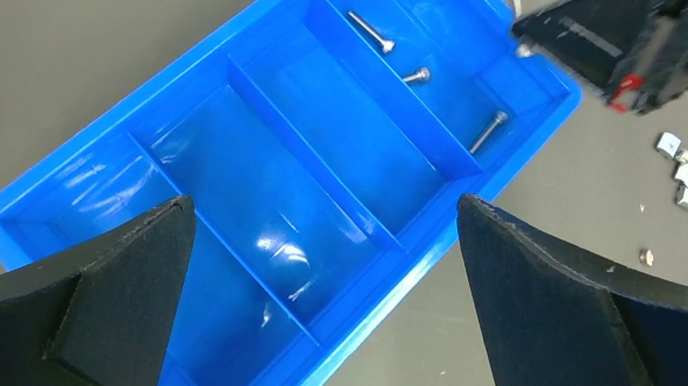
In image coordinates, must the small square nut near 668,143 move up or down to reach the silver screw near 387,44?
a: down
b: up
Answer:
b
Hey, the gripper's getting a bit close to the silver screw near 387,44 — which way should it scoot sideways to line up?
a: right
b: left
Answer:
a
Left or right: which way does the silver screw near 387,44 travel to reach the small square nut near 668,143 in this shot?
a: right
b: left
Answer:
a
